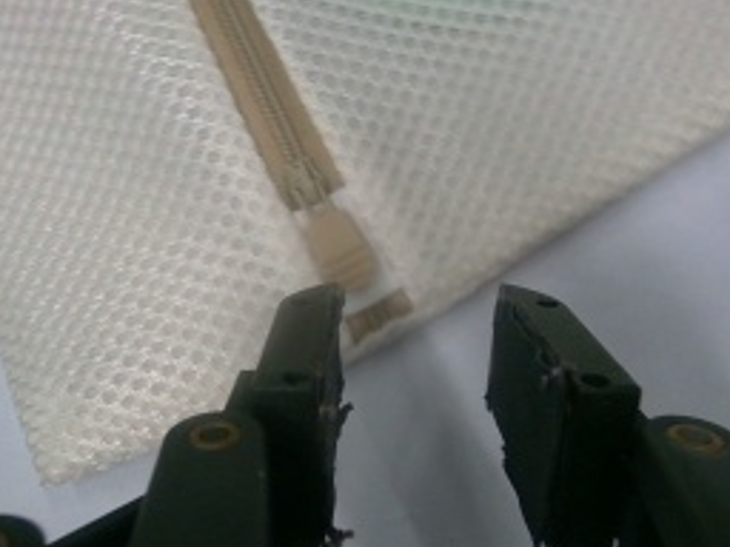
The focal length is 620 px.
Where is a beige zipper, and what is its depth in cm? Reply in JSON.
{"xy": [292, 146], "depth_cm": 14.4}
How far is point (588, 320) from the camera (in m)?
0.137
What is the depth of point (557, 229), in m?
0.138
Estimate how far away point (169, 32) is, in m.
0.152
